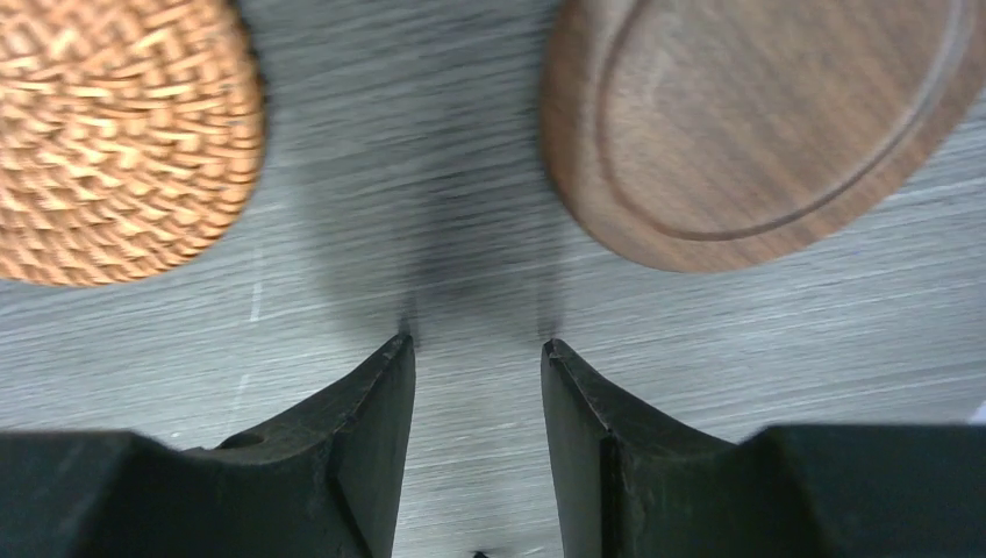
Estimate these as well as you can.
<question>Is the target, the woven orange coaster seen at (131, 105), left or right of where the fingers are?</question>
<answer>Left, no doubt.</answer>
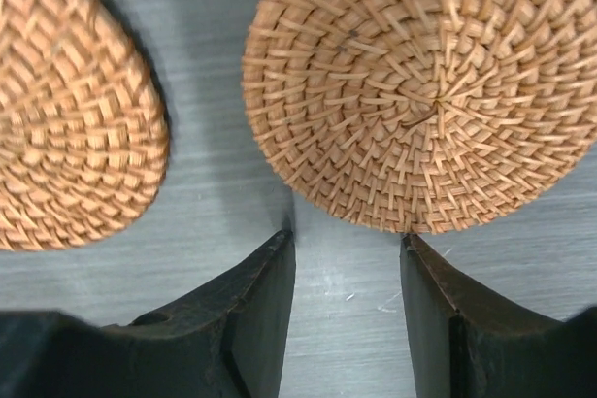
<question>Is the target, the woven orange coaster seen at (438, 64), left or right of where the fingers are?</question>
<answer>Right, no doubt.</answer>
